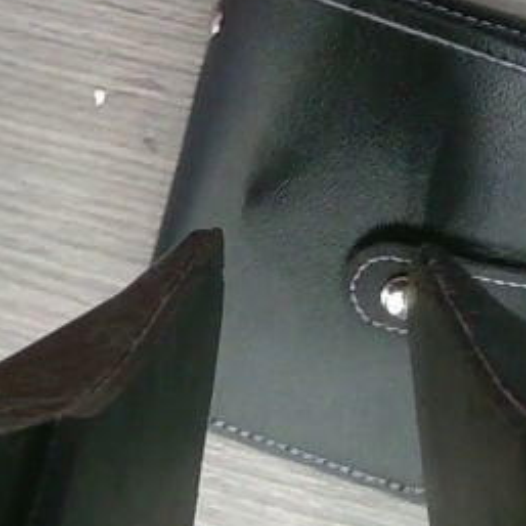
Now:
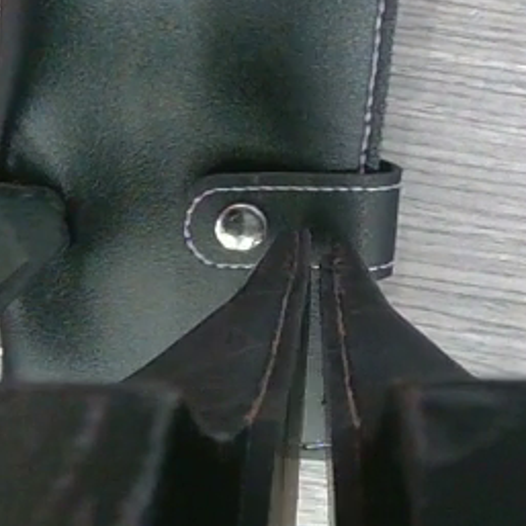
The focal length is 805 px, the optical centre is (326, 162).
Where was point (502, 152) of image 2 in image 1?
out of view
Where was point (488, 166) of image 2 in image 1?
out of view
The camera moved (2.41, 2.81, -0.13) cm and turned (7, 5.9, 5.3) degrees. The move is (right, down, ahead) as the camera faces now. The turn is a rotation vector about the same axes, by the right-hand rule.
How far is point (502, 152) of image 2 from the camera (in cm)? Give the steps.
Same point in image 1: out of view, so can't triangulate
Depth ≈ 17.1 cm
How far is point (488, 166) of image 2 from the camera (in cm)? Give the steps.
Same point in image 1: out of view, so can't triangulate
Depth ≈ 17.1 cm
